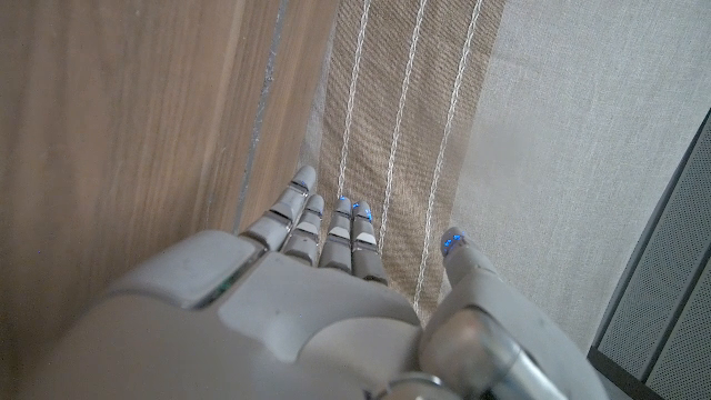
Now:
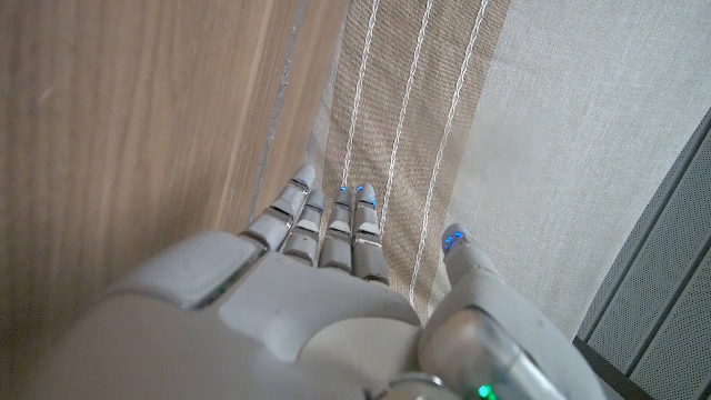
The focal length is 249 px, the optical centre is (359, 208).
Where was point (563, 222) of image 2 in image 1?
[573, 223]
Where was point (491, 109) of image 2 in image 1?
[492, 108]
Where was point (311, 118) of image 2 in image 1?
[303, 122]
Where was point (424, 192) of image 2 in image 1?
[426, 198]
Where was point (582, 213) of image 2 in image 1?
[592, 213]
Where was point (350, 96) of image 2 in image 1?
[343, 98]
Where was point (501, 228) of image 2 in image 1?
[508, 232]
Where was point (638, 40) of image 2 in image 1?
[639, 32]
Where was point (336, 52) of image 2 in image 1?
[327, 54]
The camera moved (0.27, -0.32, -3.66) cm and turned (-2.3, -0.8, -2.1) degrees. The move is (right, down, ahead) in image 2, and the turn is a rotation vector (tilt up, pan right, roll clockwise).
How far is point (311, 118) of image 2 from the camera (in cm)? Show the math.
Match in image 1: (303, 122)
Lens distortion: small
Corrected for the turn = (303, 122) rotated by (2.3, 0.8, 2.1) degrees = (309, 109)
Disparity in y = 109 − 118 = -9 px, too small to triangulate
Depth by eye ≈ 49.3 cm
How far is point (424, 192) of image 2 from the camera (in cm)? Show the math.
Match in image 1: (426, 198)
Lens distortion: small
Corrected for the turn = (426, 198) rotated by (2.3, 0.8, 2.1) degrees = (430, 190)
Disparity in x = 430 − 424 = 6 px, too small to triangulate
Depth by eye ≈ 60.1 cm
